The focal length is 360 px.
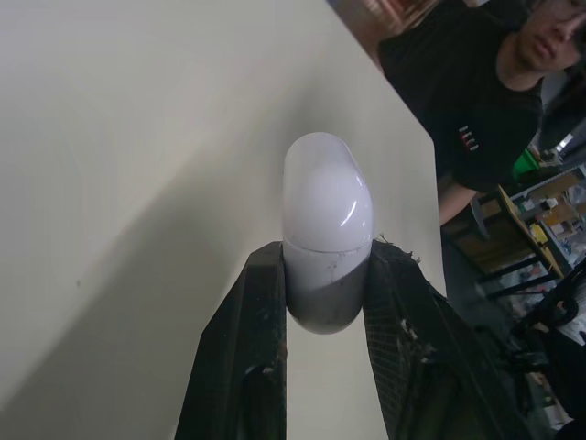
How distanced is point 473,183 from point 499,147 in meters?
0.103

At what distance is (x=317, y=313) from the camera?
0.081m

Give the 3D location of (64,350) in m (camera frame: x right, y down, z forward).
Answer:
(-0.061, 0.034, 0.095)

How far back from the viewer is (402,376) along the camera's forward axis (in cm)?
6.4

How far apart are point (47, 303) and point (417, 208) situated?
0.331 m

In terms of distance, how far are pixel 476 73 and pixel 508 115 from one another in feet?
0.409

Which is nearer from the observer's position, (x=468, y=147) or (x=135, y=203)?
(x=135, y=203)

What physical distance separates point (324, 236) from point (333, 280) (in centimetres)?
1.1

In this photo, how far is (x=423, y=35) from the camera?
890 mm

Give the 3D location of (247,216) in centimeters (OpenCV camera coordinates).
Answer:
(-2.2, -0.2, 17.1)

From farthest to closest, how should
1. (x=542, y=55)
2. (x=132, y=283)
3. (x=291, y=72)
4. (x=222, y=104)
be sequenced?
(x=542, y=55)
(x=291, y=72)
(x=222, y=104)
(x=132, y=283)

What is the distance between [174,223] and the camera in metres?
0.139

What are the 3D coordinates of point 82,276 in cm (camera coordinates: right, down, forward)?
(-6.2, 1.6, 10.6)

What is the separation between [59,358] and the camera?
0.307 ft

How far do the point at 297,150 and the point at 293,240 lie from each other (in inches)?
0.88

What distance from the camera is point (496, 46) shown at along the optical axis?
847 millimetres

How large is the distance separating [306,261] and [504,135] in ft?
3.131

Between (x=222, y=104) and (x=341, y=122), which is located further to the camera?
(x=341, y=122)

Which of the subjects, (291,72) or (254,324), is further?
(291,72)

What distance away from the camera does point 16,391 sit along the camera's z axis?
0.085m

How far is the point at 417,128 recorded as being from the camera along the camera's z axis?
0.565m

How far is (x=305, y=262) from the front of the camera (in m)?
0.077

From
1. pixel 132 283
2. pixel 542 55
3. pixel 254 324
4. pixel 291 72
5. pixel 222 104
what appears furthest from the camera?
pixel 542 55
